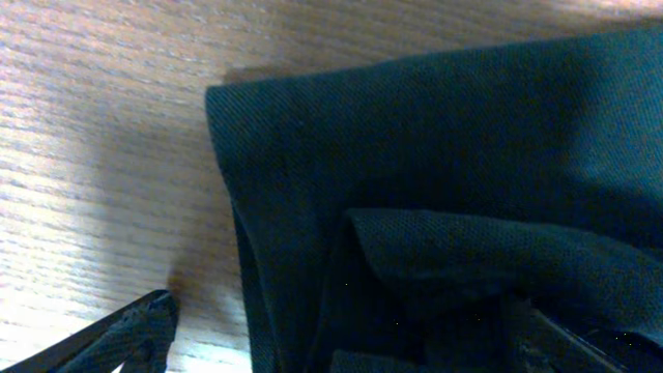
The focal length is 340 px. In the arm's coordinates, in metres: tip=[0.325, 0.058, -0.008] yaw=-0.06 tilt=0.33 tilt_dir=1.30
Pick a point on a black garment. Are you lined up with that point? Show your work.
Black garment: pixel (442, 176)
Spot straight below the gripper: (330, 306)
Gap right in the picture ≈ 0.031 m
Gap up in the picture ≈ 0.037 m
Picture right, in the arm's axes = (cos(yaw), sin(yaw)) = (cos(-0.06), sin(-0.06)) = (0.998, -0.060)
Picture up, in the arm's axes = (-sin(yaw), cos(yaw)) = (0.060, 0.998)
Move = gap right * picture right + gap up * picture up = 0.031 * (0.998, -0.060) + 0.037 * (0.060, 0.998) = (0.033, 0.035) m
New position = tip + move = (0.325, 0.058) + (0.033, 0.035) = (0.358, 0.093) m
Distance to move = sqrt(0.033^2 + 0.035^2) = 0.048 m
Lined up (within 0.02 m)? 0.048 >= 0.02, so no
